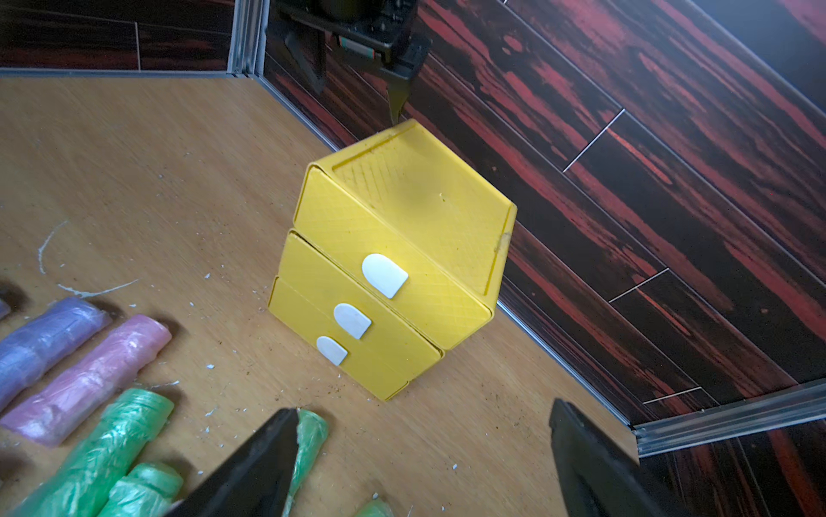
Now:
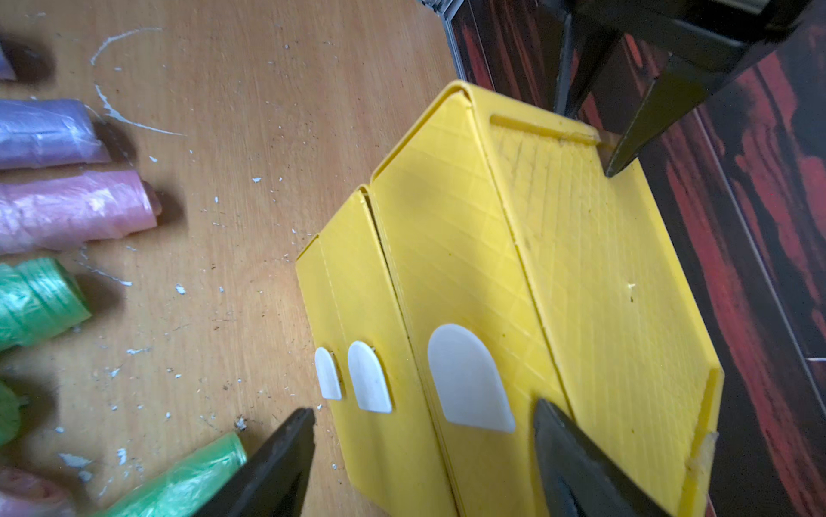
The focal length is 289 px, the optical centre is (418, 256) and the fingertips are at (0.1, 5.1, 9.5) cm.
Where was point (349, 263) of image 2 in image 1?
[308, 272]
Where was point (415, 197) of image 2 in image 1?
[323, 216]
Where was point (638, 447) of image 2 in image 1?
[462, 253]
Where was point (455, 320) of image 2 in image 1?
[366, 255]
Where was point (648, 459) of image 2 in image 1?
[469, 256]
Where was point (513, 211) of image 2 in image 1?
[361, 199]
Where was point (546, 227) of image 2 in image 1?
[381, 194]
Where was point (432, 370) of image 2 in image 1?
[374, 283]
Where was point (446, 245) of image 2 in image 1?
[344, 229]
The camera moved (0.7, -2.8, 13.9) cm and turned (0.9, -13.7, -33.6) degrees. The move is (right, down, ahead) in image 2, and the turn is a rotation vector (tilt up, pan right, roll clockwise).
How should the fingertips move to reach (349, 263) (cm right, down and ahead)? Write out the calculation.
Match in image 1: (308, 272)
Lens distortion: small
Corrected for the turn = (308, 272) rotated by (-0.9, 13.7, 33.6) degrees = (386, 234)
Parallax in x = 386 - 349 = 37 px
Pixels from centre = 386 - 418 = -32 px
Depth = (focal length × move right - pixels from centre × move ahead) / parallax = (289 × 0.7 - (-32) × 13.9) / 37 = (202.3 - (-444.8)) / 37 = 647.1 / 37 = 17.5 cm
Right of the camera = (x - centre x) × depth / focal length = (349 - 418) × 17.5 / 289 = -4.2 cm
Down from the camera = (y - centre y) × depth / focal length = (263 - 256) × 17.5 / 289 = 0.4 cm
From the fingertips = (right, down, depth) - fingertips = (-4.2, 0.4, 17.5) - (0.1, 5.1, 9.5) = (-4.3, -4.7, 8.0) cm
If I closed now, would that point be between the fingertips? no
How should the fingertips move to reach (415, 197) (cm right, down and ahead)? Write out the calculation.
Match in image 1: (323, 216)
Lens distortion: small, but non-square pixels can throw off triangulation
Depth ≈ 12.0 cm
Right of the camera ≈ -0.1 cm
Down from the camera ≈ -2.3 cm
From the fingertips = (right, down, depth) - fingertips = (-0.1, -2.3, 12.0) - (0.1, 5.1, 9.5) = (-0.2, -7.4, 2.5) cm
If I closed now, would that point be between the fingertips? no
